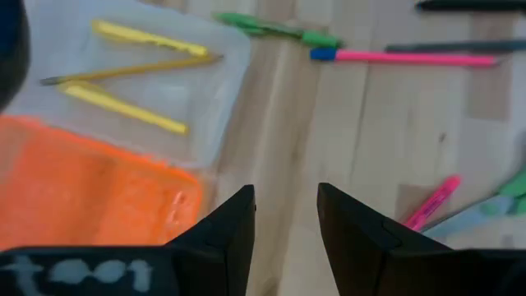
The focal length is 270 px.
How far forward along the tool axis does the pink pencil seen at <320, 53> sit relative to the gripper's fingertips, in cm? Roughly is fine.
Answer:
The pink pencil seen at <320, 53> lies ahead of the gripper tips, along the gripper axis, by 18 cm.
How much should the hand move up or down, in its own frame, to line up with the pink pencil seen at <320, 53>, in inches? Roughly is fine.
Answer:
The gripper's vertical error to the pink pencil seen at <320, 53>, expressed in its own frame, is 2 in up.
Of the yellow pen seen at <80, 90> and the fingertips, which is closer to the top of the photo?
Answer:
The yellow pen seen at <80, 90> is nearer the top of the photo than the fingertips.
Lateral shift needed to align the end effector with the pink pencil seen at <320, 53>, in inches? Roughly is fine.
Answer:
The TCP must translate sideways to align with the pink pencil seen at <320, 53>, by 2 in to the right.
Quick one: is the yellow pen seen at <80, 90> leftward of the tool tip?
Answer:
yep
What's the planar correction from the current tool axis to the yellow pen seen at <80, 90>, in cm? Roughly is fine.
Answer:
Aligning the claw with the yellow pen seen at <80, 90> in gripper coordinates takes 20 cm to the left and 2 cm up.
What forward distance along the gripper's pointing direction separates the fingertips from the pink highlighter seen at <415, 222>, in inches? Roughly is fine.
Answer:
For the fingertips to be even with the pink highlighter seen at <415, 222>, the arm must advance 4 in.
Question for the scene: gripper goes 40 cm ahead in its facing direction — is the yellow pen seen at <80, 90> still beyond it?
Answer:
nope
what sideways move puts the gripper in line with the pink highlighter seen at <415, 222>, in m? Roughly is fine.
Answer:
Lining my fingers up with the pink highlighter seen at <415, 222> takes a sideways move of 0.12 m to the right.
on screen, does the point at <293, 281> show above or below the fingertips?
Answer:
The point at <293, 281> appears below the fingertips in the photo.
